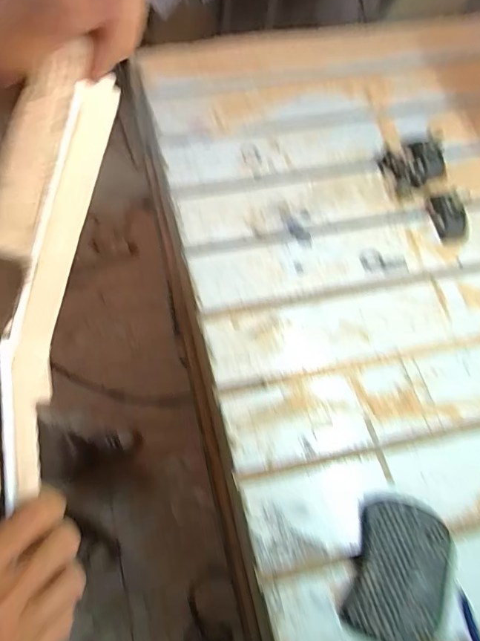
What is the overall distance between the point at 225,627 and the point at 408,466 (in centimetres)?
87.0

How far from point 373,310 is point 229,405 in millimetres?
232

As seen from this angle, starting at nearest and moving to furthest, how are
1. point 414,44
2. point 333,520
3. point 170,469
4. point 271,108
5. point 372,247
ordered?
point 333,520 < point 372,247 < point 271,108 < point 414,44 < point 170,469

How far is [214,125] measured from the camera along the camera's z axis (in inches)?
27.29

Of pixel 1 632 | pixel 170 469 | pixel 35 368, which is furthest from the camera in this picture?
pixel 170 469

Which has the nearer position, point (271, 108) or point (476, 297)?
point (476, 297)

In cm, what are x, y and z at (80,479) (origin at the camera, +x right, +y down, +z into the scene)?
(-46.9, 46.8, 118.1)

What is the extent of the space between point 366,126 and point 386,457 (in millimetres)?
515

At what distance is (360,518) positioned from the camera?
1.493 ft

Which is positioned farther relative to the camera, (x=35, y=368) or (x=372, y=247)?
(x=372, y=247)

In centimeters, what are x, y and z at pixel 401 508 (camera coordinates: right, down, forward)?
(17.5, 20.5, 45.6)

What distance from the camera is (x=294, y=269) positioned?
0.594m

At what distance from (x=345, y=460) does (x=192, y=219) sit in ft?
1.251

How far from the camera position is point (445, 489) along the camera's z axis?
18.83 inches

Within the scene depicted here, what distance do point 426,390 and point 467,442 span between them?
0.244 feet

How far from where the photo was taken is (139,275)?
1480mm

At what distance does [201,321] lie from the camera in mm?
546

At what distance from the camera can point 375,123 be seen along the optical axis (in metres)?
0.717

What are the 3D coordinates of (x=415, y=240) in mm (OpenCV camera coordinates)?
(249, -111, 635)

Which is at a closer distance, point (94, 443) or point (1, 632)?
point (1, 632)

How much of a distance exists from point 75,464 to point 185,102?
1.004 metres

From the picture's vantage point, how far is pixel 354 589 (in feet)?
1.391

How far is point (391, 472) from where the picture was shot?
1.586 feet
